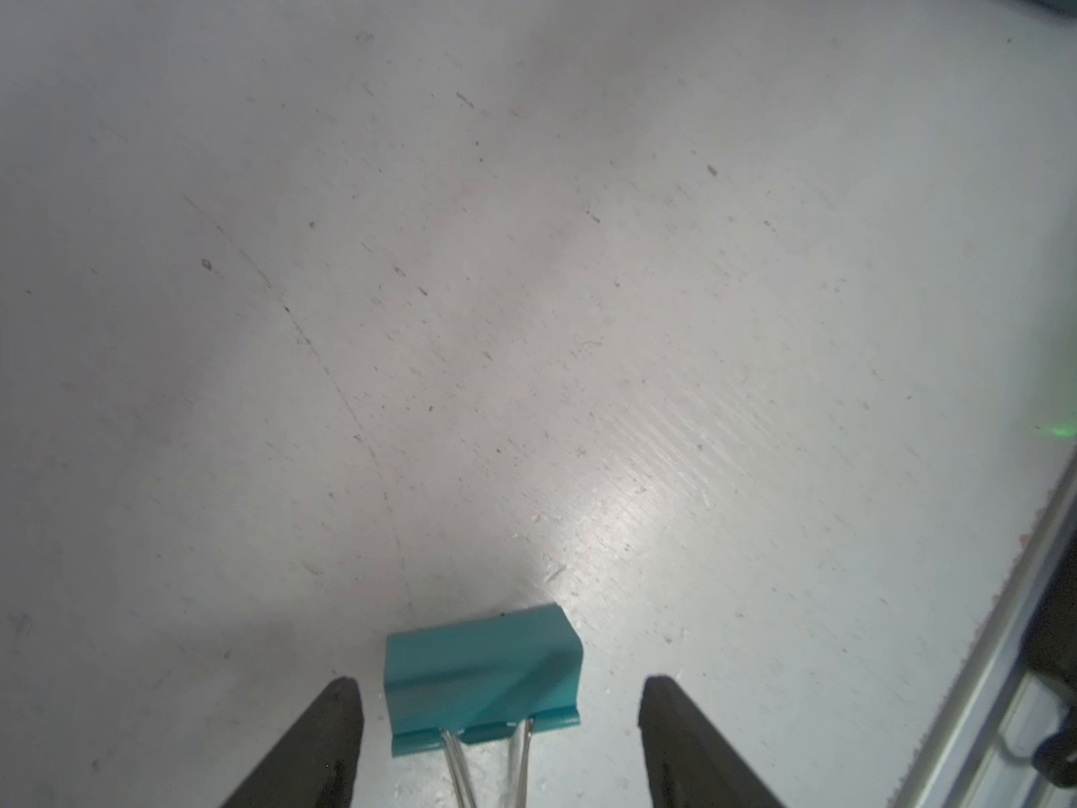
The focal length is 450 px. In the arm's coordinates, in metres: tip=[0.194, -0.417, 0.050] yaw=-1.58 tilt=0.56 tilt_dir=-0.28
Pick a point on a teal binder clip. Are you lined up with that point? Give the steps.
Teal binder clip: at (479, 671)
Going straight down, the gripper lands at: (472, 667)
Error right in the picture ≈ 0.002 m
Error up in the picture ≈ -0.001 m
Picture right, in the arm's axes = (cos(yaw), sin(yaw)) = (cos(-1.58), sin(-1.58)) = (-0.009, -1.000)
Picture up, in the arm's axes = (-sin(yaw), cos(yaw)) = (1.000, -0.009)
Move = error right · picture right + error up · picture up = 0.002 · (-0.009, -1.000) + (-0.001) · (1.000, -0.009) = (-0.001, -0.002) m
Goal = tip + move = (0.194, -0.417) + (-0.001, -0.002) = (0.193, -0.419) m
Length of the move = √((-0.001)² + (-0.002)²) = 0.002 m
Lined up (within 0.02 m)? 0.002 < 0.02, so yes
